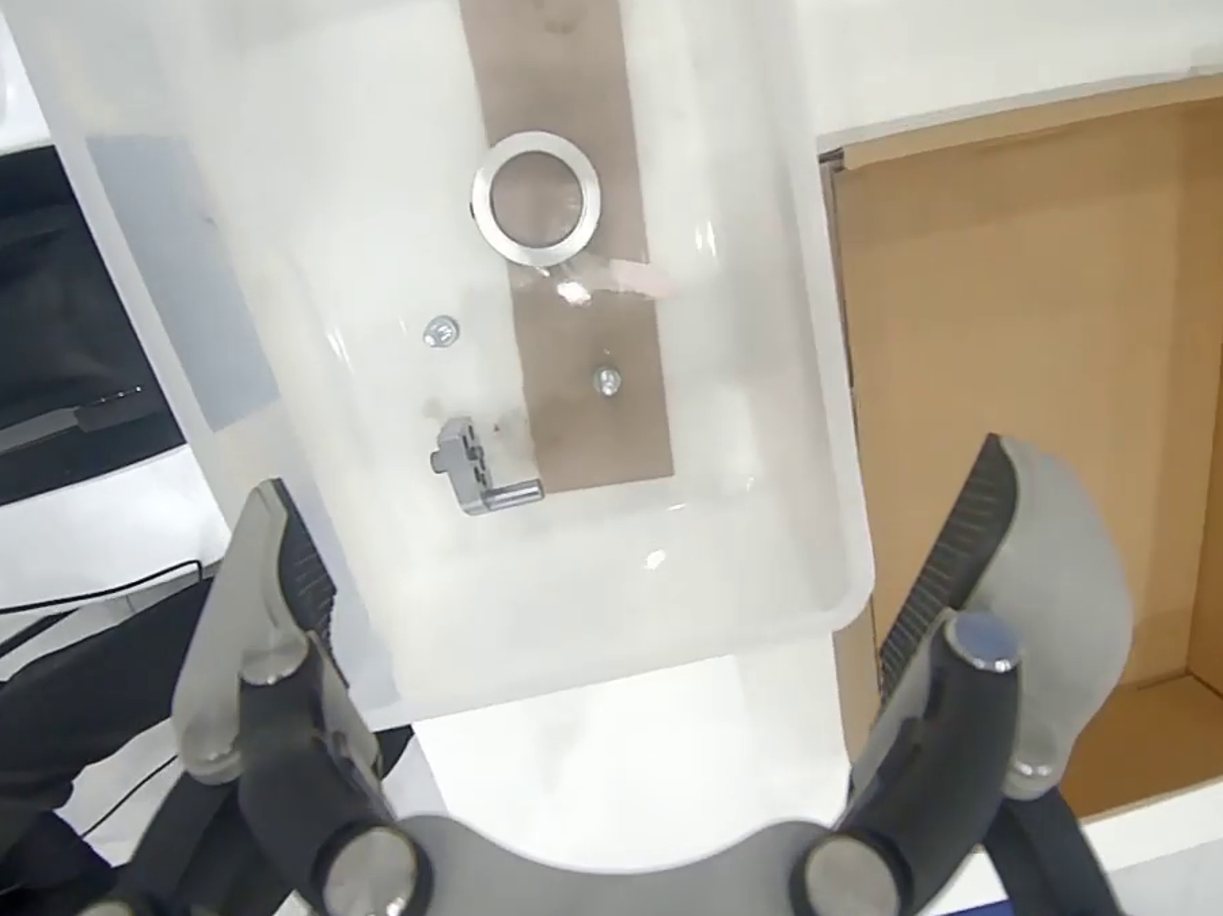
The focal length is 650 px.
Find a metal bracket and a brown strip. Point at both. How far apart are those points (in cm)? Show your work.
Metal bracket: at (478, 470), depth ≈ 28.3 cm
Brown strip: at (563, 97), depth ≈ 24.9 cm
Difference in the image plane ≈ 15.1 cm
Depth difference = 28.3 - 24.9 = 3.4 cm
Distance = √(difference in the image plane² + depth difference²) = √(15.1² + 3.4²) = 15.5 cm
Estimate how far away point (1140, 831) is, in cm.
40.9
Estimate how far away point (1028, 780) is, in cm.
7.9
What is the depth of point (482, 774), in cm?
35.5
